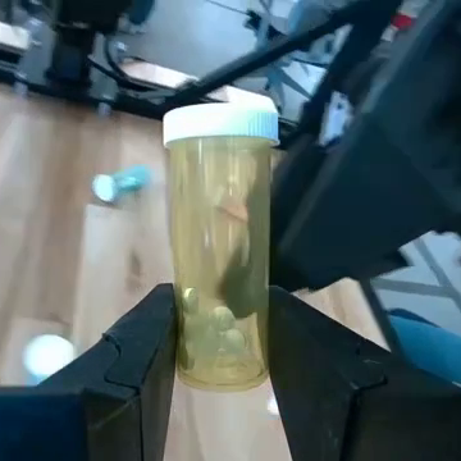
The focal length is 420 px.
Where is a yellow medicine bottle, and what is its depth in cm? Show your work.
Pixel: (220, 136)
Edges: (221, 104), (221, 389)
Size in pixels = 389 − 104 = 285 px
Physical size ≈ 6.3 cm
Depth = focal length × physical size ÷ size in pixels = 420 × 6.3 ÷ 285 = 9.3 cm
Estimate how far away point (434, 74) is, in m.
0.103
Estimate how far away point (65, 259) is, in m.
0.368
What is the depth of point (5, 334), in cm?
30.3
